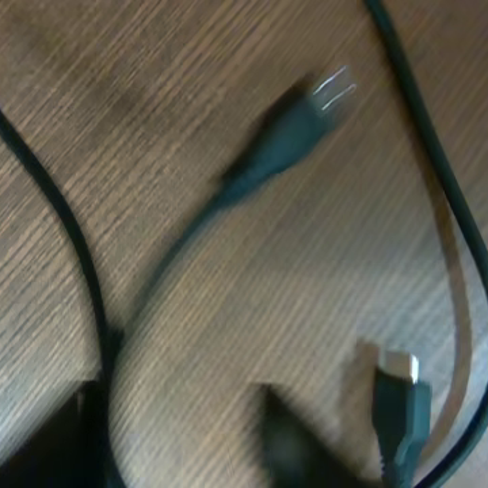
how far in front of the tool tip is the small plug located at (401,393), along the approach 63 millimeters forward.
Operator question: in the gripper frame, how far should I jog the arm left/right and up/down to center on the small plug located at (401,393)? The gripper should go 89 millimeters to the right and 56 millimeters down.
